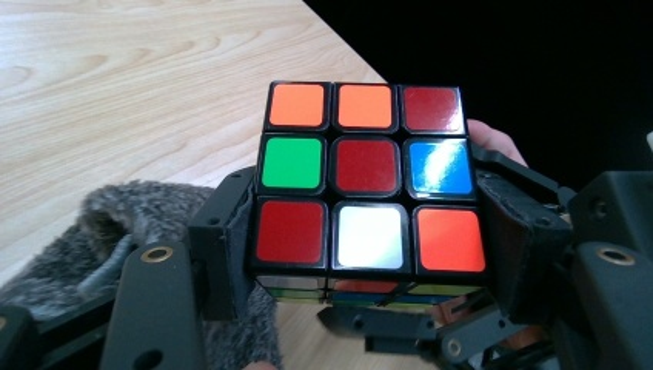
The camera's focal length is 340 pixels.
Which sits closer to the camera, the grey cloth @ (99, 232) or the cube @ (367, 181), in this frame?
The cube is nearer.
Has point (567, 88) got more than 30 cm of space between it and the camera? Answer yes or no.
Yes
